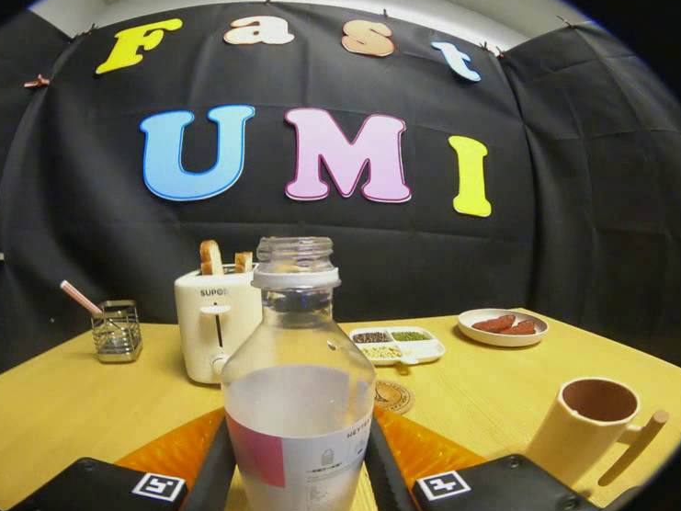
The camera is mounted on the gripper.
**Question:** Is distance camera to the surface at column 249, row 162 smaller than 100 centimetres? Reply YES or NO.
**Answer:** YES

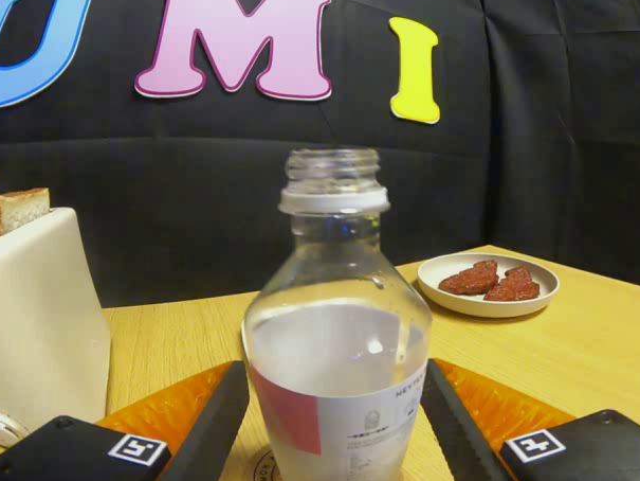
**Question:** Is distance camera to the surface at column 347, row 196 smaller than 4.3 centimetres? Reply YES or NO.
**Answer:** NO

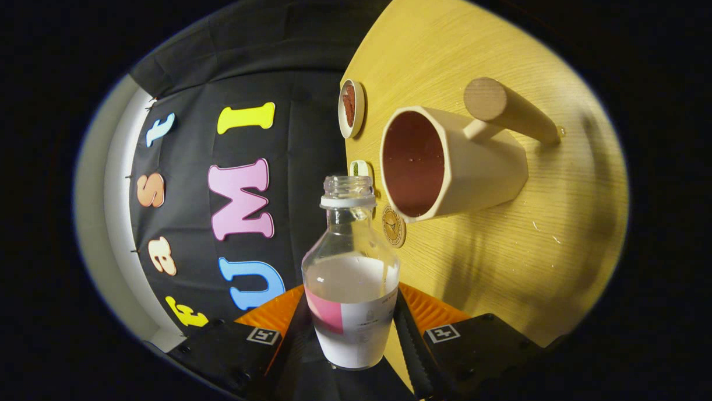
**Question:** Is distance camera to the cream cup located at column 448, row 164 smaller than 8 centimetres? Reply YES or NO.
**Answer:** NO

